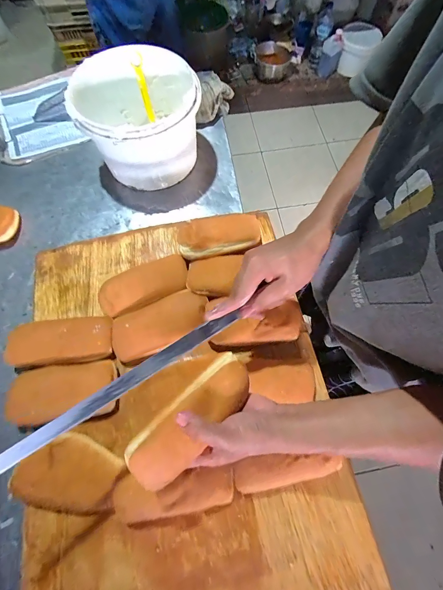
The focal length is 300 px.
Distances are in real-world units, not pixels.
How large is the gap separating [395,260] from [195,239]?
0.315 metres

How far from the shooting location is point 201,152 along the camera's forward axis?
64.7 cm

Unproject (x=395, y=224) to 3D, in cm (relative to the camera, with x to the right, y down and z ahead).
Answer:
(16.4, -7.0, 27.3)

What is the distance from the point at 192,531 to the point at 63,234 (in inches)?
20.67

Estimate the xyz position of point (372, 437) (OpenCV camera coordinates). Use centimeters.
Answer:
(15.8, 14.3, 33.3)

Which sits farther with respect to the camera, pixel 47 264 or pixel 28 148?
pixel 28 148

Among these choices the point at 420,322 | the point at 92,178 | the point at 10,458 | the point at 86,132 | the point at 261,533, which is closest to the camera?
the point at 420,322

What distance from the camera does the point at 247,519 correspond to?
1.455 ft

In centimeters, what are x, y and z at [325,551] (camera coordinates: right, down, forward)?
(13.5, 31.9, 42.8)

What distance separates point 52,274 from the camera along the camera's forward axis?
1.824ft

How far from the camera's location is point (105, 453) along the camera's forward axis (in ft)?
1.480

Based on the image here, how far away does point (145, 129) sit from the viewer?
1.497ft

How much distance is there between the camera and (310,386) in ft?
1.500

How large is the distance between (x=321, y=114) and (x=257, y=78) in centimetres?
45.9

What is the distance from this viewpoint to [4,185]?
64.8cm

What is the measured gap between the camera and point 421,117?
226 millimetres

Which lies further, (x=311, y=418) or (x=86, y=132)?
(x=86, y=132)

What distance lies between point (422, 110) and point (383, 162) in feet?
0.187

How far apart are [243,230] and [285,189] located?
143.2 cm

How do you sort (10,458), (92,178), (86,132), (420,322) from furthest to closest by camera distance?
(92,178), (86,132), (10,458), (420,322)

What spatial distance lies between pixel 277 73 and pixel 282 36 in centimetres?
46.4

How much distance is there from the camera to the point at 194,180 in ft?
2.087

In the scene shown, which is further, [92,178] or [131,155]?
[92,178]
